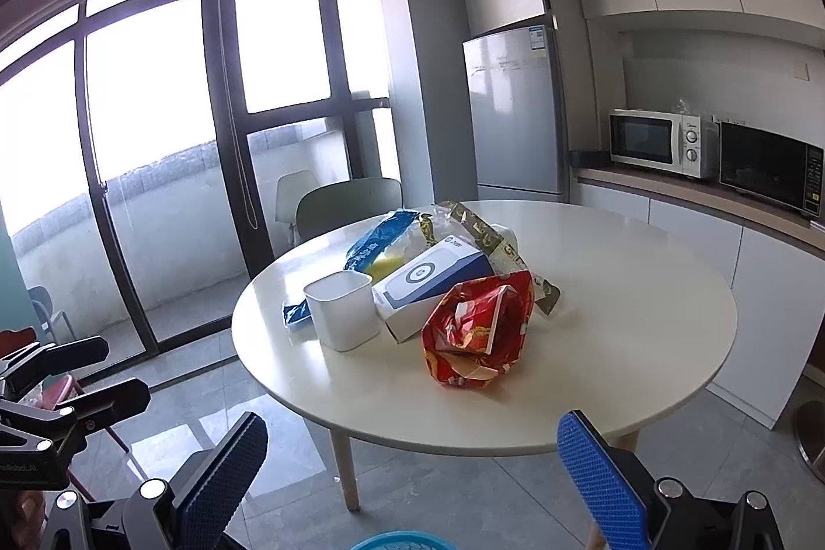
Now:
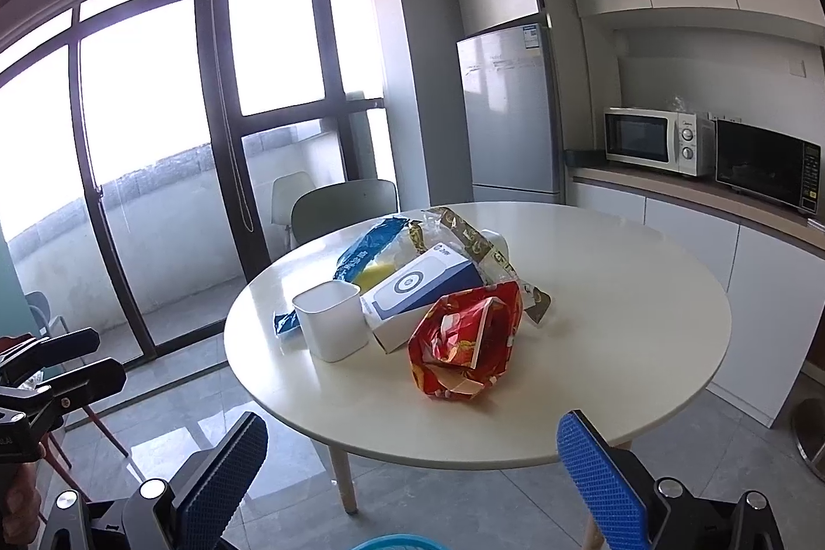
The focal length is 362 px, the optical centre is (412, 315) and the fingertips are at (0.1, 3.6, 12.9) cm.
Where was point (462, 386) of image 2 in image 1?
[476, 373]
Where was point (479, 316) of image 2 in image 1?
[494, 303]
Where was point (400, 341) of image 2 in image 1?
[412, 331]
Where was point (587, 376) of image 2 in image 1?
[594, 368]
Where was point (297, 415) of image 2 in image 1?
[308, 404]
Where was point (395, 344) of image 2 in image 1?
[407, 334]
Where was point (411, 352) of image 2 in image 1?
[425, 340]
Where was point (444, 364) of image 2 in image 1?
[458, 351]
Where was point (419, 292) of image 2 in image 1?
[431, 282]
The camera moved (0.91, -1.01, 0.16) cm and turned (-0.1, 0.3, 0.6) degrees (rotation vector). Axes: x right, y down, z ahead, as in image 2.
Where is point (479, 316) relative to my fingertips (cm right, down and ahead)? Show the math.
In image 1: (494, 303)
Lens distortion: too large to triangulate
Estimated depth: about 25.4 cm
Right of the camera = (x - centre x) * depth / focal length = (479 - 412) * 25.4 / 362 = 4.7 cm
Down from the camera = (y - centre y) * depth / focal length = (316 - 315) * 25.4 / 362 = 0.1 cm
From the fingertips = (right, down, depth) - fingertips = (4.7, 0.1, 25.4) - (0.1, 3.6, 12.9) = (4.6, -3.5, 12.5) cm
Between the fingers? no
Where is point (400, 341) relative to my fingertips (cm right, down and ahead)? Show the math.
In image 1: (412, 331)
Lens distortion: small
With the camera's turn undone = (412, 331) rotated by (0.1, -0.3, -0.6) degrees = (410, 330)
Parallax in y = 330 - 341 = -11 px
Pixels from centre = 330 - 315 = 15 px
Depth = (focal length * move down - pixels from centre * move ahead) / parallax = (362 * (-1.01) - 15 * 0.16) / (-11) = (-365.62 - 2.4) / (-11) = -368.02 / (-11) = 33.5 cm
Right of the camera = (x - centre x) * depth / focal length = (400 - 412) * 33.5 / 362 = -1.1 cm
Down from the camera = (y - centre y) * depth / focal length = (341 - 315) * 33.5 / 362 = 2.4 cm
From the fingertips = (right, down, depth) - fingertips = (-1.1, 2.4, 33.5) - (0.1, 3.6, 12.9) = (-1.2, -1.2, 20.6) cm
Between the fingers? no
